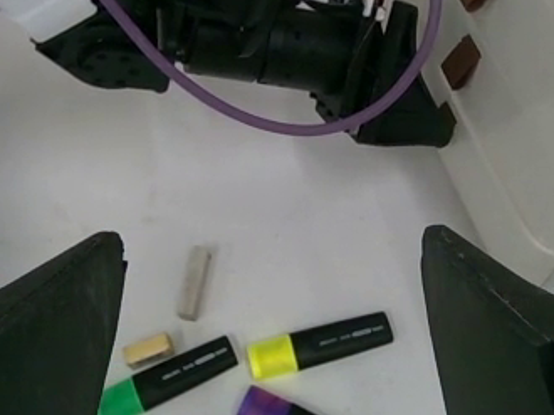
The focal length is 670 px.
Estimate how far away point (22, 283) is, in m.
0.111
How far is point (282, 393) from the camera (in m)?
0.468
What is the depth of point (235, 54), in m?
0.418
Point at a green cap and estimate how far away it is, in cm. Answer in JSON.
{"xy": [118, 405], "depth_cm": 45.5}
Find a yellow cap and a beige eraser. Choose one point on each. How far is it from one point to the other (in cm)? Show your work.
Yellow cap: pixel (271, 358), depth ≈ 46.8 cm
Beige eraser: pixel (151, 350), depth ≈ 47.0 cm
Difference across the image ≈ 8.5 cm
Depth difference = 47.0 - 46.8 = 0.2 cm
Total distance = √(difference across the image² + depth difference²) = √(8.5² + 0.2²) = 8.5 cm
